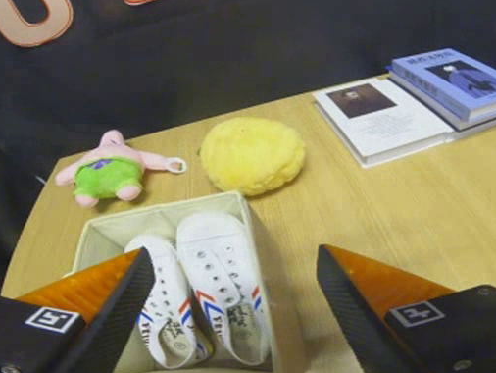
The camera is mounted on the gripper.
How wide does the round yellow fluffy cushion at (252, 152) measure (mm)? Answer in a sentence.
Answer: The width of the round yellow fluffy cushion at (252, 152) is 168 mm.
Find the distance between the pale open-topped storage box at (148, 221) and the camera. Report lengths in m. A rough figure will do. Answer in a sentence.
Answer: The distance between the lens and the pale open-topped storage box at (148, 221) is 0.33 m.
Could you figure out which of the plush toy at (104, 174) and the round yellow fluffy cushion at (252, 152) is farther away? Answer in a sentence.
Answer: Comparing the plush toy at (104, 174) with the round yellow fluffy cushion at (252, 152), the object at greater depth is the plush toy.
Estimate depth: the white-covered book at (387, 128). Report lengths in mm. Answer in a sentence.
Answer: The camera sees the white-covered book at (387, 128) at a depth of 525 mm.
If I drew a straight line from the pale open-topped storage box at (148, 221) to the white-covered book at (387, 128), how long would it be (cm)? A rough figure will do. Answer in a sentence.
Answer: In the real scene, the pale open-topped storage box at (148, 221) and the white-covered book at (387, 128) are separated by 43 cm, point to point.
